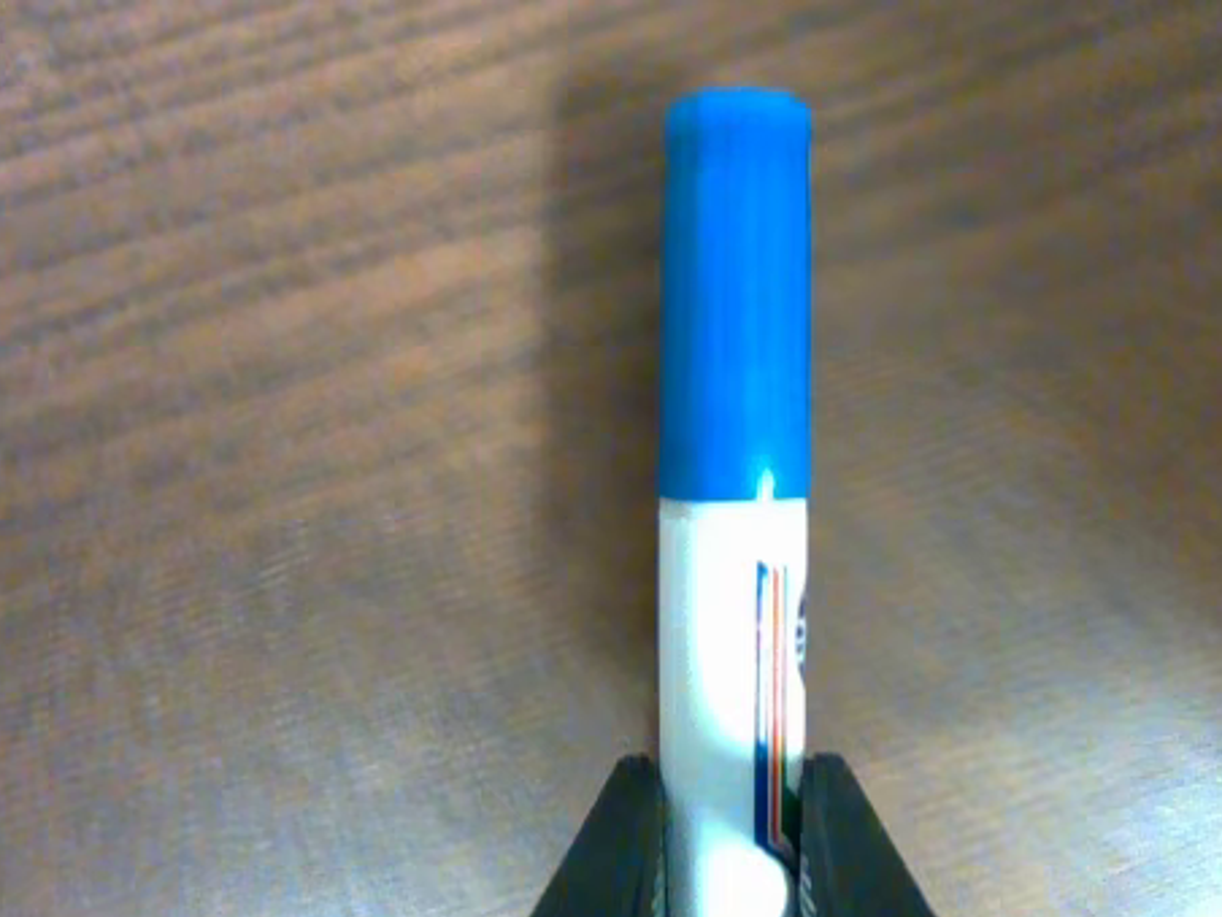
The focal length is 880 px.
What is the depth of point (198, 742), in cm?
10.1
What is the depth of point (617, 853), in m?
0.071
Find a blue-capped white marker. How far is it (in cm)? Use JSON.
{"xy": [736, 215], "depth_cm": 7.9}
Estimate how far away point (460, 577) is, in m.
0.101
